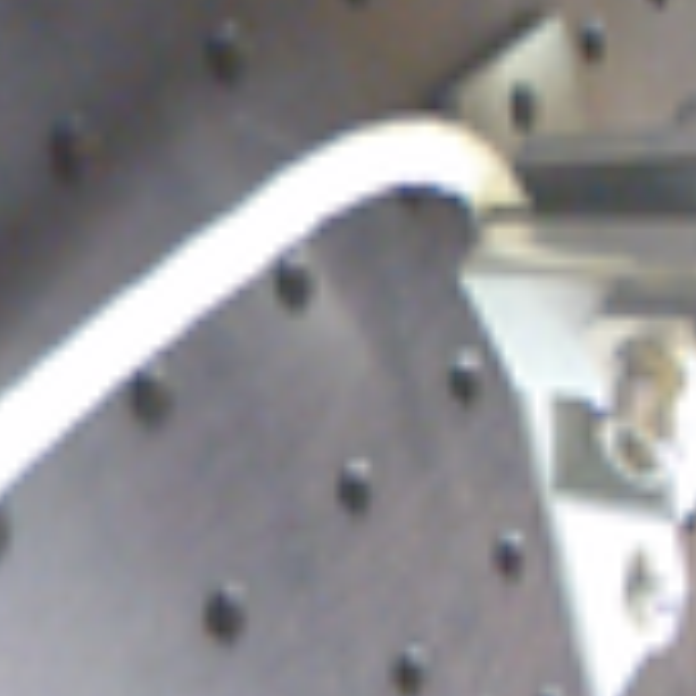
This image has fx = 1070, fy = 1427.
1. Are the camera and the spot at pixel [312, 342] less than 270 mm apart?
yes
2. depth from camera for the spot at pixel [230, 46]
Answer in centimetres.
Looks like 13.8 cm.
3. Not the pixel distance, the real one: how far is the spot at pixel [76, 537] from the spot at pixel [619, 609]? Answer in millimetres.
105 mm
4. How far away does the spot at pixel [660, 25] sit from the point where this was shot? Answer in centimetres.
Around 20.0 cm.
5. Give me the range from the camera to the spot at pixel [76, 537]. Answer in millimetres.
125 mm, roughly.
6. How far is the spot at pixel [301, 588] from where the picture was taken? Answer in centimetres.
It's 14.6 cm away.
